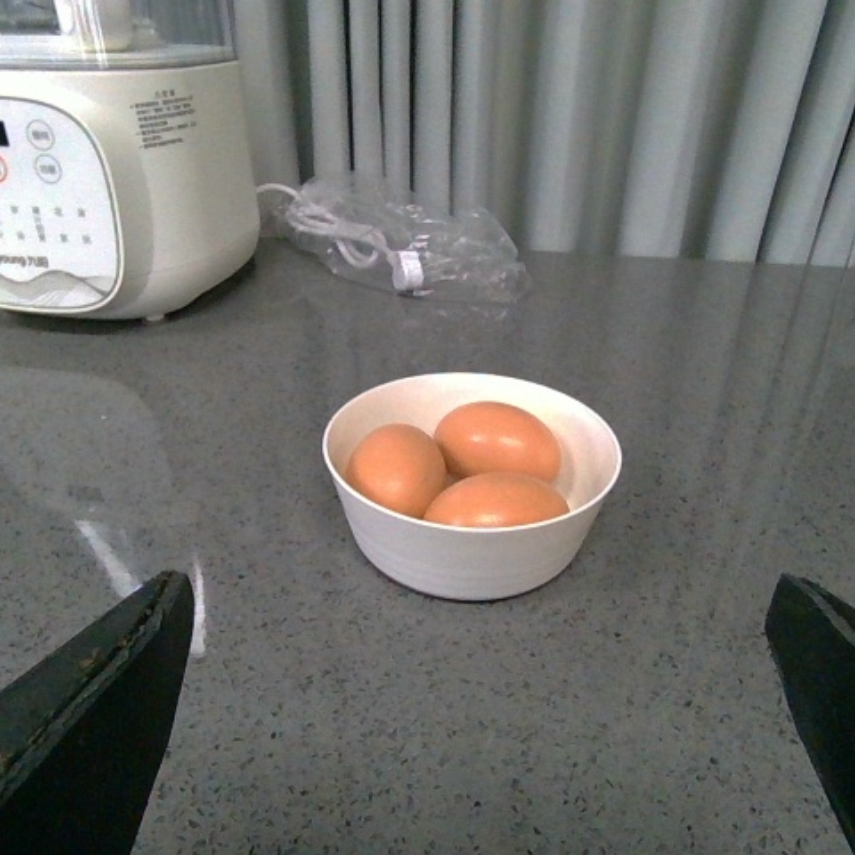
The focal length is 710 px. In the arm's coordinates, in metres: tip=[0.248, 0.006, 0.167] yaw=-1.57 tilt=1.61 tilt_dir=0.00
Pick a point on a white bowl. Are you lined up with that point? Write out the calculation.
White bowl: pixel (451, 561)
Where the gripper would land if lowered straight down: below the picture
Gap right in the picture ~ 0.004 m
Gap up in the picture ~ 0.124 m
Picture right, in the arm's axes = (cos(yaw), sin(yaw)) = (cos(-1.57), sin(-1.57)) = (0.001, -1.000)
Picture up, in the arm's axes = (-sin(yaw), cos(yaw)) = (1.000, 0.001)
Move = gap right * picture right + gap up * picture up = 0.004 * (0.001, -1.000) + 0.124 * (1.000, 0.001) = (0.124, -0.004) m
New position = tip + move = (0.248, 0.006) + (0.124, -0.004) = (0.372, 0.002) m
Distance to move = sqrt(0.124**2 + (-0.004)**2) = 0.124 m
Lined up (within 0.02 m)? 0.124 >= 0.02, so no
